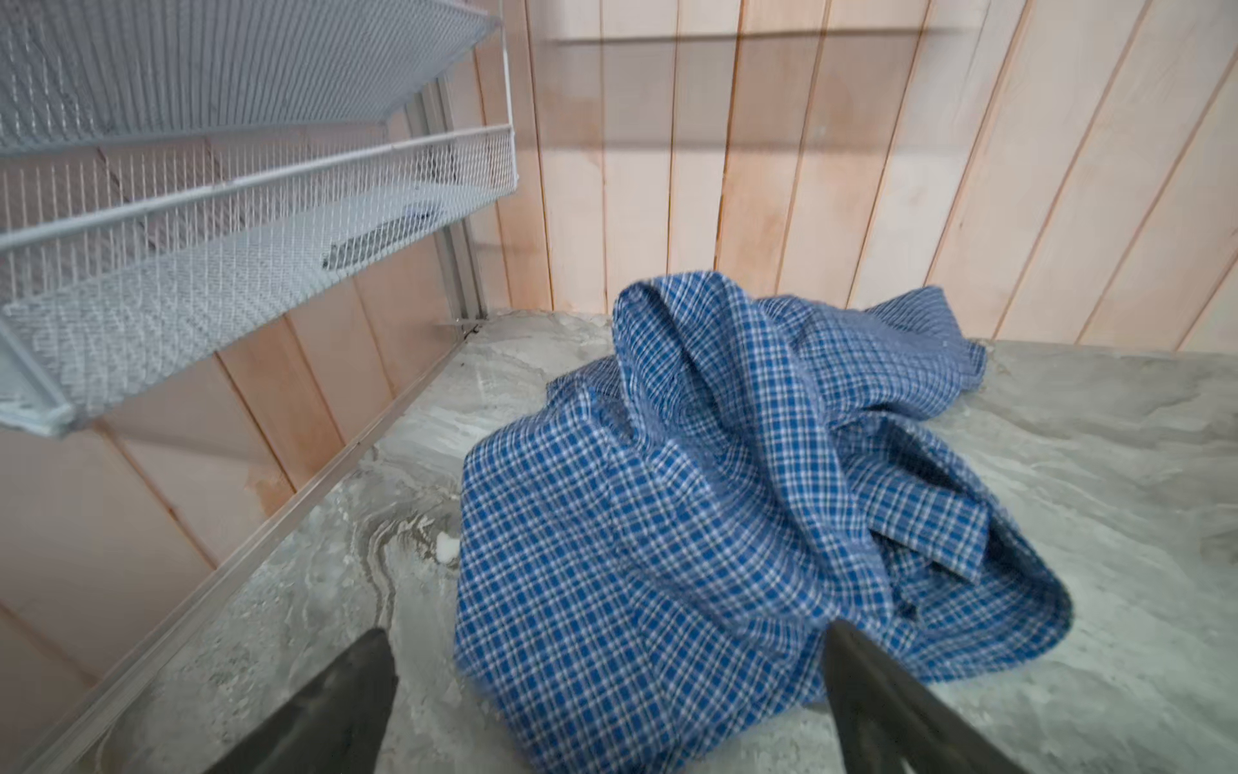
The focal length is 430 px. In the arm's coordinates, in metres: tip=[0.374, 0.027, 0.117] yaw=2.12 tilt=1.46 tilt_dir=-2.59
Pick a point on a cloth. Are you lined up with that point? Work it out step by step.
Cloth: at (724, 495)
Going straight down, the gripper lands: below the picture
Gap right in the picture ≈ 0.048 m
Gap up in the picture ≈ 0.076 m
Picture right, in the arm's axes = (cos(yaw), sin(yaw)) = (cos(2.12), sin(2.12)) = (-0.522, 0.853)
Picture up, in the arm's axes = (-sin(yaw), cos(yaw)) = (-0.853, -0.522)
Move = gap right · picture right + gap up · picture up = 0.048 · (-0.522, 0.853) + 0.076 · (-0.853, -0.522) = (-0.090, 0.001) m
Target = tip + move = (0.374, 0.027) + (-0.090, 0.001) = (0.284, 0.028) m
Distance to move = √((-0.090)² + 0.001²) = 0.090 m
Lined up (within 0.02 m)? 0.090 ≥ 0.02, so no
